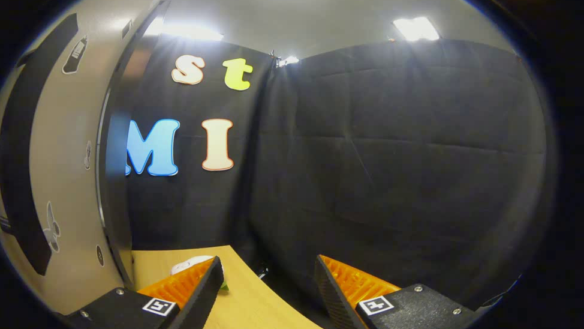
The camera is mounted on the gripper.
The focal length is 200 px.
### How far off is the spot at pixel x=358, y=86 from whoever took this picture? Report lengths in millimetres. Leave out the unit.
797

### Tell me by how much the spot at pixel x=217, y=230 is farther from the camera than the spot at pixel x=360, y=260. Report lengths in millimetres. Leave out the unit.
220

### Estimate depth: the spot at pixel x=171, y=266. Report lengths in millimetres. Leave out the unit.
490

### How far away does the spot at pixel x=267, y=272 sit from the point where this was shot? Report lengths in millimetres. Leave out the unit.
1013

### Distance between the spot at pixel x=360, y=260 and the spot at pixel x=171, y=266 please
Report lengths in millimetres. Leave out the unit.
750

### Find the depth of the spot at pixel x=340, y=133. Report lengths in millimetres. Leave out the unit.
826

